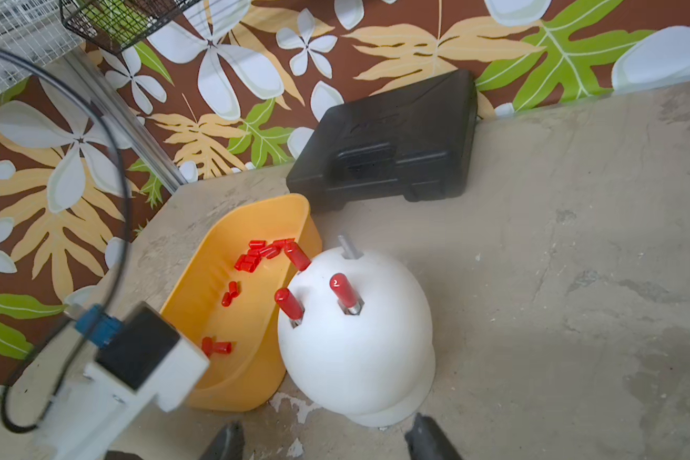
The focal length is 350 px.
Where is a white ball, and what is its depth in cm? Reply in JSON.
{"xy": [360, 363], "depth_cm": 21.8}
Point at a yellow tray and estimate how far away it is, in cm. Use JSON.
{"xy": [241, 380], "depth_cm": 29.4}
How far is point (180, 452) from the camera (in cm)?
35.0
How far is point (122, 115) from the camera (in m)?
0.781
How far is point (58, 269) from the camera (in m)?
0.689
